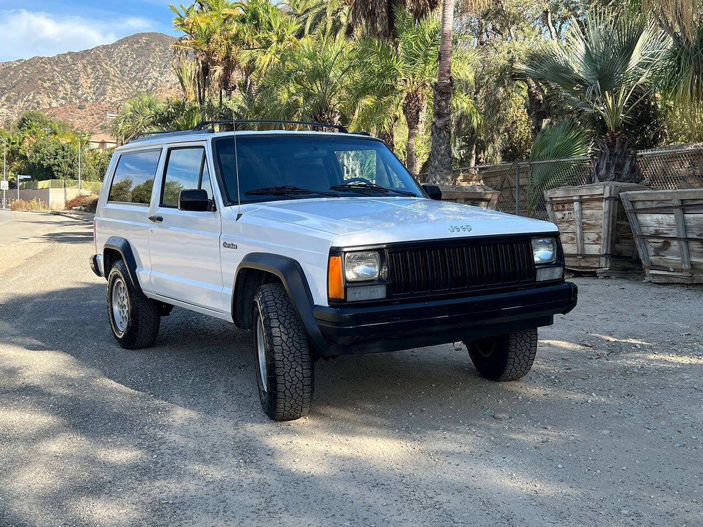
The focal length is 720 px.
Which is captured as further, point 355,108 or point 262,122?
point 355,108

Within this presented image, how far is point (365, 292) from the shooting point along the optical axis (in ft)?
14.2

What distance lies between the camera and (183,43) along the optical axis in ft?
116

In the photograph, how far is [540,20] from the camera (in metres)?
33.0

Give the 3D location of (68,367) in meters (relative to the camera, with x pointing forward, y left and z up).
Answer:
(6.39, 2.52, -0.93)

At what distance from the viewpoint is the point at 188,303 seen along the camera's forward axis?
5988mm

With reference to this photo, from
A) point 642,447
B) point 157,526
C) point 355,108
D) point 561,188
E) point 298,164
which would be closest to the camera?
point 157,526

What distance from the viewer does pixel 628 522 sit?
3391mm

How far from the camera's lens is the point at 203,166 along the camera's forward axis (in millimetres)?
5773

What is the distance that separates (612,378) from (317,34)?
3460cm

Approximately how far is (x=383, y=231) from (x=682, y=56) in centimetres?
909

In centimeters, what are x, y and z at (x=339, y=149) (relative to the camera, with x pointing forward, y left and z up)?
(608, 10, 97)

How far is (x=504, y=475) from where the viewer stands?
395 cm

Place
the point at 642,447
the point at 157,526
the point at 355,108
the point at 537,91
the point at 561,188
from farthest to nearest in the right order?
the point at 537,91 → the point at 355,108 → the point at 561,188 → the point at 642,447 → the point at 157,526

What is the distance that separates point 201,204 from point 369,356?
221cm

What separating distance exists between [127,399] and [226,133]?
7.23ft

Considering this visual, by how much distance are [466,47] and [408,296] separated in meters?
17.8

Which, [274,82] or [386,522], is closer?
[386,522]

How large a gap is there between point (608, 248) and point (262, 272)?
7.36 meters

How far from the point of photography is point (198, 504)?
3654mm

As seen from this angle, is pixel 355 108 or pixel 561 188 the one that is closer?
pixel 561 188

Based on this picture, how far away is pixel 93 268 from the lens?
787 centimetres

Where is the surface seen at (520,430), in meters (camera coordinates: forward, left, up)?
(4.64, -1.10, -1.08)
